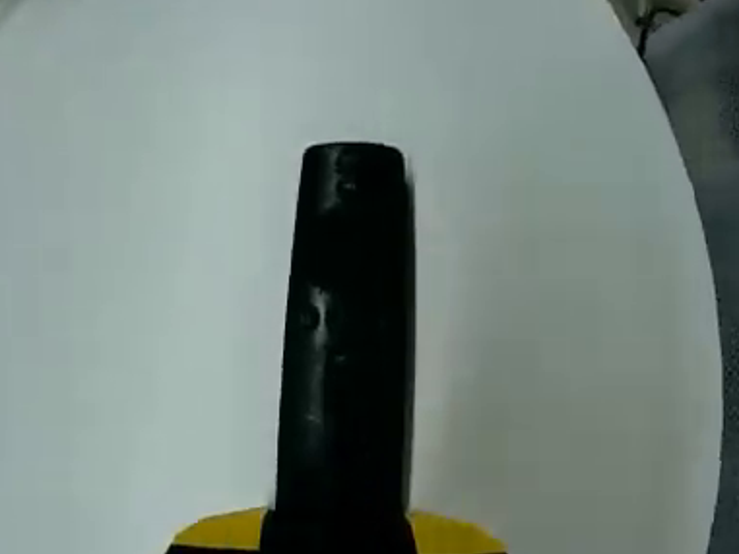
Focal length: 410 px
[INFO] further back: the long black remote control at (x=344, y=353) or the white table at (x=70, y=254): The white table.
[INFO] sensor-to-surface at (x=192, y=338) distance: 0.138 m.
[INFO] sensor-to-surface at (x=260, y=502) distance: 0.121 m.
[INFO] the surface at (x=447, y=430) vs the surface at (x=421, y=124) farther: The surface at (x=421, y=124).
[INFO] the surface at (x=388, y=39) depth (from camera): 0.188 m.
